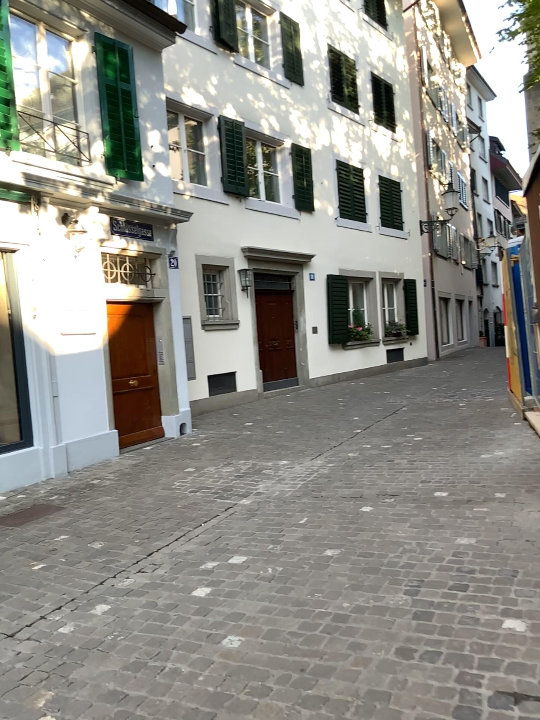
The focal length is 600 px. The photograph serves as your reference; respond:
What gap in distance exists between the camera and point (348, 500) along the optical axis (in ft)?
14.9

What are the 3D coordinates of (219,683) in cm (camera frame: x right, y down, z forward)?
(-19, 128, 232)

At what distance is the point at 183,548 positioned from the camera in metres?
3.90

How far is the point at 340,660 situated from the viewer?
94.3 inches

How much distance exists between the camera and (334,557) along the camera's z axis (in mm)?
3482

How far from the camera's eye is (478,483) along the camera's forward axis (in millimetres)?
4605

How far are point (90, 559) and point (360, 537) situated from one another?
1.73m

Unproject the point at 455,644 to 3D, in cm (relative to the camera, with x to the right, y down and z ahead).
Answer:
(75, 118, 242)

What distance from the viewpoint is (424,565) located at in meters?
3.22

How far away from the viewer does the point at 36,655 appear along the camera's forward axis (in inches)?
106

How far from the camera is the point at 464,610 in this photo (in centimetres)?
268

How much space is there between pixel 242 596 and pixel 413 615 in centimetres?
89

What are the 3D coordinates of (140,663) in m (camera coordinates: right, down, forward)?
(-0.54, 1.31, 2.52)

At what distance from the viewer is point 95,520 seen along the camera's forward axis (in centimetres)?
470
